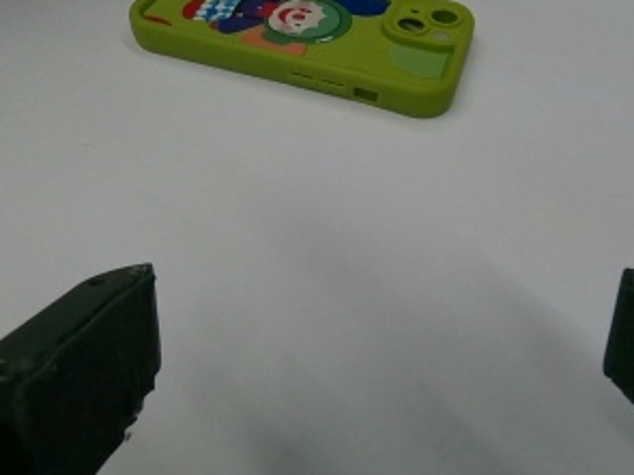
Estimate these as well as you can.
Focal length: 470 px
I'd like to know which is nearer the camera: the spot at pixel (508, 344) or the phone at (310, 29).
spot at pixel (508, 344)
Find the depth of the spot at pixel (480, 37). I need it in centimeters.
22.8
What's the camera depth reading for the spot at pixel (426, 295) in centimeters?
14.5
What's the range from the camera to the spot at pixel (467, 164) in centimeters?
17.8
